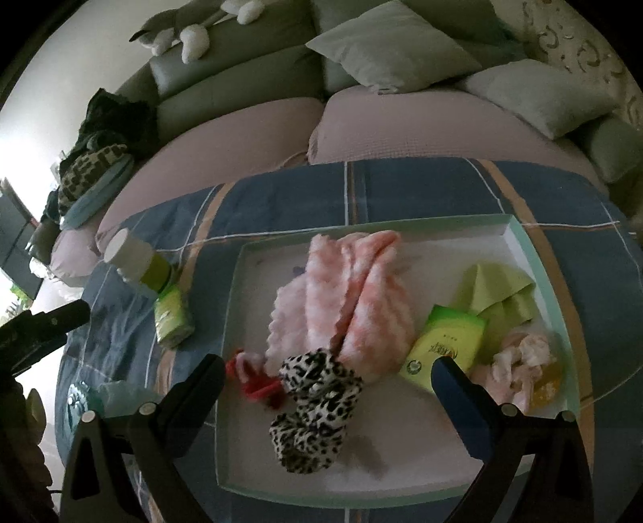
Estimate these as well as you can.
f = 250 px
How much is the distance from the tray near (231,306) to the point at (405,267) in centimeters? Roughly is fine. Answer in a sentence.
The Euclidean distance from the tray near (231,306) to the point at (405,267) measures 16 centimetres.
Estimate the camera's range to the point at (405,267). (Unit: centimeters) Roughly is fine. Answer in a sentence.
The distance from the camera to the point at (405,267) is 22 centimetres.
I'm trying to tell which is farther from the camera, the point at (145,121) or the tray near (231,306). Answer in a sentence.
Measured from the camera, the farther of the point at (145,121) and the tray near (231,306) is the point at (145,121).
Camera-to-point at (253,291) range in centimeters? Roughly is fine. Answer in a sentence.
The distance between the lens and the point at (253,291) is 24 centimetres.
